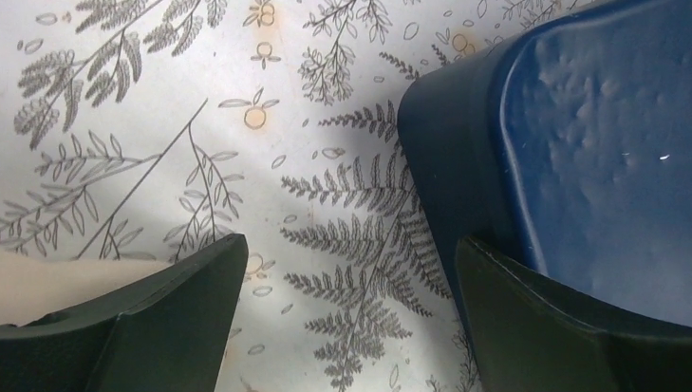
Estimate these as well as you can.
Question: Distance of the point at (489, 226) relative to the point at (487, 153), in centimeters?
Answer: Estimated: 2.6 cm.

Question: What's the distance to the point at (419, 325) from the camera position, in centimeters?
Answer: Roughly 17.9 cm.

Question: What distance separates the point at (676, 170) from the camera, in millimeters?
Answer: Approximately 131 mm.

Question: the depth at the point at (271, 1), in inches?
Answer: That's 6.4 in.

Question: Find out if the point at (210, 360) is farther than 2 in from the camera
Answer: yes

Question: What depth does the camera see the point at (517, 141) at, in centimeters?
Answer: It's 11.4 cm away.

